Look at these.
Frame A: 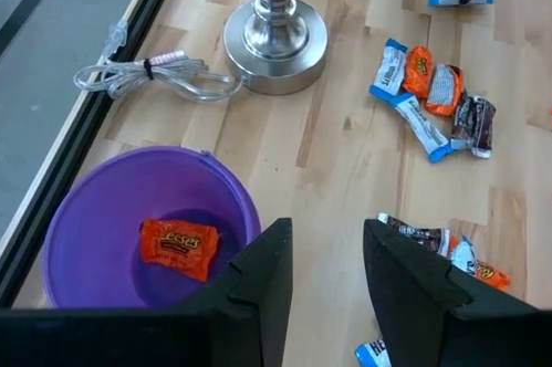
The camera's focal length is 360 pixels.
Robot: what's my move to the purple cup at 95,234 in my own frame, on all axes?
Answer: From the current fingertip position, the purple cup at 95,234 is reached by moving 7.0 inches left, 3.8 inches down and 6.4 inches forward.
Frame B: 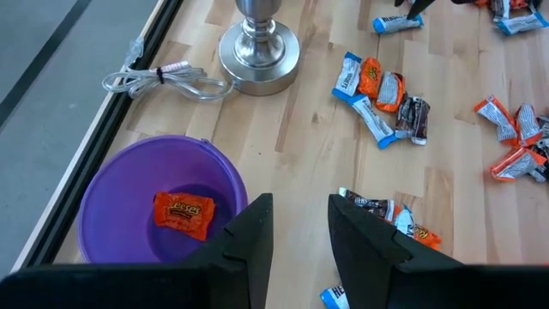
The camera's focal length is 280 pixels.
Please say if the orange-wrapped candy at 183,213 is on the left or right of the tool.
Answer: The side of the gripper that the orange-wrapped candy at 183,213 is on is the left.
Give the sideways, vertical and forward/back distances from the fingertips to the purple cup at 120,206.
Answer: Your fingertips get to the purple cup at 120,206 if you move the hand 7.1 inches left, 3.8 inches down and 6.5 inches forward.
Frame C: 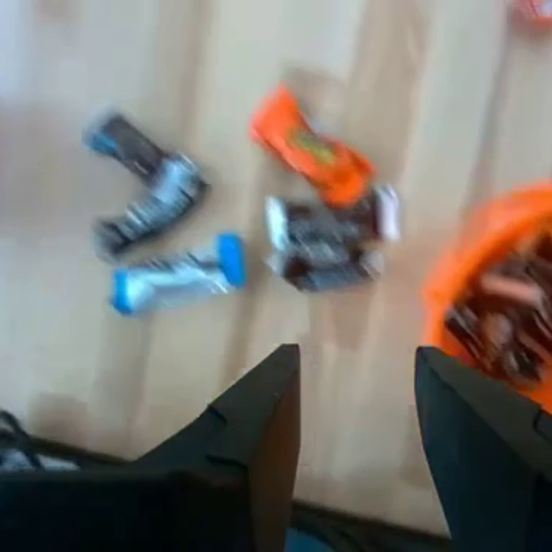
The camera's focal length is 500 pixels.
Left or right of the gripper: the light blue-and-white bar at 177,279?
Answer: Relative to the end effector, the light blue-and-white bar at 177,279 falls on the left.
